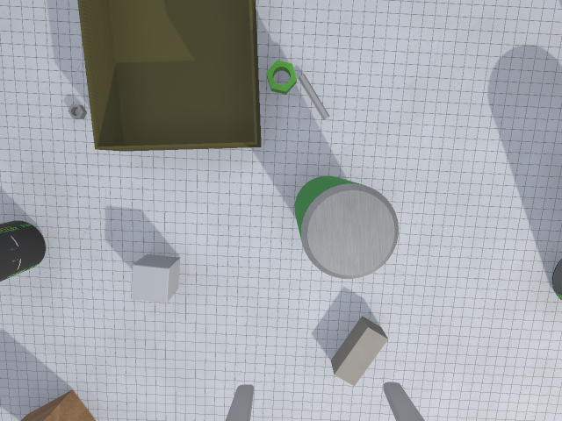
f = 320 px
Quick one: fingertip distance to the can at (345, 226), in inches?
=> About 4.6 inches.
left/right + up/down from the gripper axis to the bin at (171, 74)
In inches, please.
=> 4.8 inches to the left, 6.2 inches up.
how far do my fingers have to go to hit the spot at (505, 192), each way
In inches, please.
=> 8.5 inches to the right, 1.6 inches up, 9.1 inches forward.
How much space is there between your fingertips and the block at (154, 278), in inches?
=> About 9.4 inches.
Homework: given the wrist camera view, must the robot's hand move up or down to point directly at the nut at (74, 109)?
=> Up.
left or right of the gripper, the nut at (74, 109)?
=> Left.
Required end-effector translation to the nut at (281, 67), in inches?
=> 0.6 inches to the left, 6.3 inches up, 8.8 inches forward.
